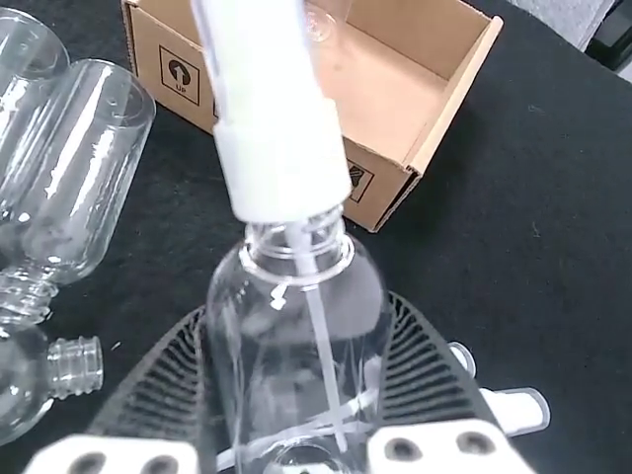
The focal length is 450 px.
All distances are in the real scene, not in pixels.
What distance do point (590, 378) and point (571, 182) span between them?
0.417 feet

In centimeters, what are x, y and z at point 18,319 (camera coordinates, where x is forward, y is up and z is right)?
(15.9, -3.1, -10.3)

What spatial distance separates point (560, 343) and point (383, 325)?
164mm

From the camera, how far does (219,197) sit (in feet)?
0.718

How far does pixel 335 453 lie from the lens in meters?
0.104

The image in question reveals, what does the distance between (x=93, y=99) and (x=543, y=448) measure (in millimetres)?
246

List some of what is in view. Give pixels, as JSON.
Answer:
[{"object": "clear bottle", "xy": [297, 346]}]

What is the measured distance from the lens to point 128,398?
88 mm

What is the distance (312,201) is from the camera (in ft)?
0.281

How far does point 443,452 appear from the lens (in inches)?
2.89

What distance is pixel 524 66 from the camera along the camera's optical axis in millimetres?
341

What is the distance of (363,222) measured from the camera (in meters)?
0.227

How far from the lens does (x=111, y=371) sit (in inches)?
6.71

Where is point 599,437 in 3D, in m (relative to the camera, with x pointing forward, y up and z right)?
(0.206, -0.095, 0.134)

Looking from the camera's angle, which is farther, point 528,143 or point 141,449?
point 528,143

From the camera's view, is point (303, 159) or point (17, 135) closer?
point (303, 159)

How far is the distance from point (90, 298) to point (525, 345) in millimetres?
200

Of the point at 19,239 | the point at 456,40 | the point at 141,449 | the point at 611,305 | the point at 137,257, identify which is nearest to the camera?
the point at 141,449
